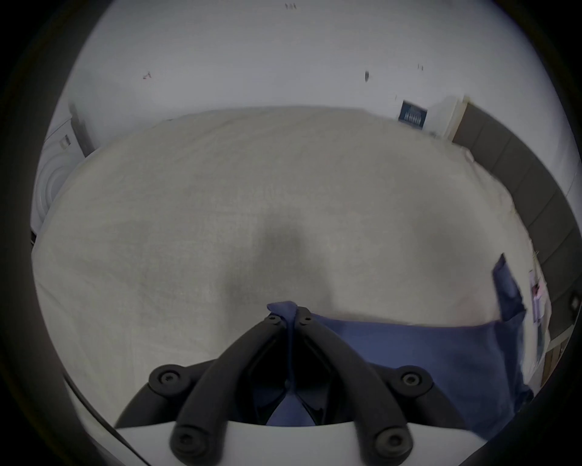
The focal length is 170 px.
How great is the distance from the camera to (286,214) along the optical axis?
195 millimetres

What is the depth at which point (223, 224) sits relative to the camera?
0.596 ft

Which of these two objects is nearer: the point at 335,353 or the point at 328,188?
the point at 335,353

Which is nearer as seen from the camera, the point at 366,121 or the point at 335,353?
the point at 335,353

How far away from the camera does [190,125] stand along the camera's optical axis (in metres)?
0.41

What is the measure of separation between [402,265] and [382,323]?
0.07 meters

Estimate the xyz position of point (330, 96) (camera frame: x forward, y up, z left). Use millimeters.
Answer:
(571, 588, -167)

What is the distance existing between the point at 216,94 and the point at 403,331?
35.51 inches

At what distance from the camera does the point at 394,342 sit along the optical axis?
0.392 feet

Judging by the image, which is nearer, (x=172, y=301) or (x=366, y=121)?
(x=172, y=301)

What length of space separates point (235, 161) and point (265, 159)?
49 millimetres

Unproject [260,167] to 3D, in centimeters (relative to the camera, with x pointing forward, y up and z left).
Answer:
(24.8, 10.2, 4.8)

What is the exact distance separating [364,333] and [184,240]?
202 millimetres

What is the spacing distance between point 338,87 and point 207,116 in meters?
0.54

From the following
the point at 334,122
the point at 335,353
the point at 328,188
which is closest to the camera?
the point at 335,353

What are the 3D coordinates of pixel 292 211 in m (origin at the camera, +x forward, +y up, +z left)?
(0.198, 0.026, -0.001)

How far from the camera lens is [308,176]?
239mm

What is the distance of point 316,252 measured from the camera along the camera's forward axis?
0.17 metres

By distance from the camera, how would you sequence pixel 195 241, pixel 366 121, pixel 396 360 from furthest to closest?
1. pixel 366 121
2. pixel 195 241
3. pixel 396 360

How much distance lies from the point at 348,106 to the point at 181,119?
27.65 inches

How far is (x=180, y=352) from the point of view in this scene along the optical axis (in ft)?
0.34

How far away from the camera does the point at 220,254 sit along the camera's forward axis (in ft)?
0.53

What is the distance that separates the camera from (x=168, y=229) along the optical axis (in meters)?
0.17
